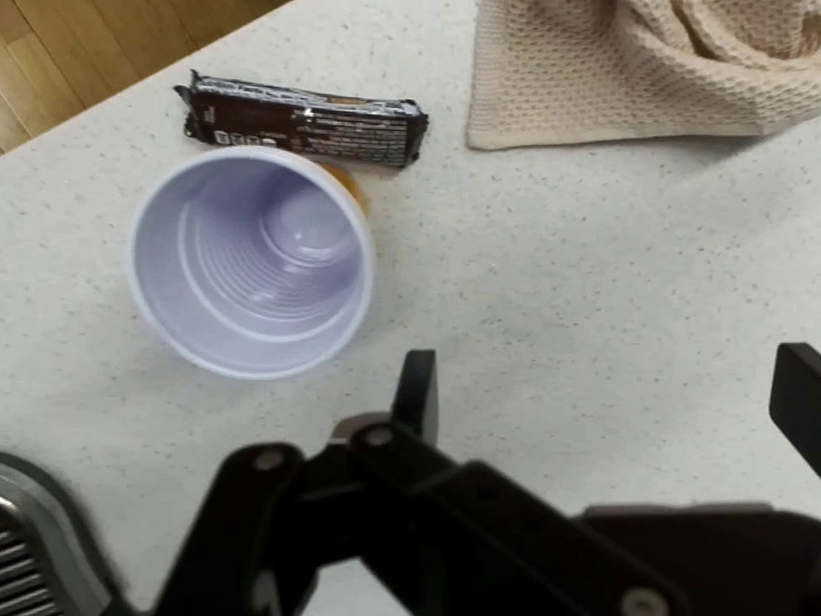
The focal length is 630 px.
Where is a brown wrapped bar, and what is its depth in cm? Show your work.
Location: (303, 124)
Opposite edges: (187, 105), (423, 137)
Apparent size = √((423 - 187)² + (137 - 105)²) = 238 px
Physical size ≈ 12.3 cm
Depth = focal length × physical size / apparent size = 630 × 12.3 / 238 = 32.6 cm
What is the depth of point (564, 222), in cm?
37.8
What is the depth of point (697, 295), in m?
0.402
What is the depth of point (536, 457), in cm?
43.0
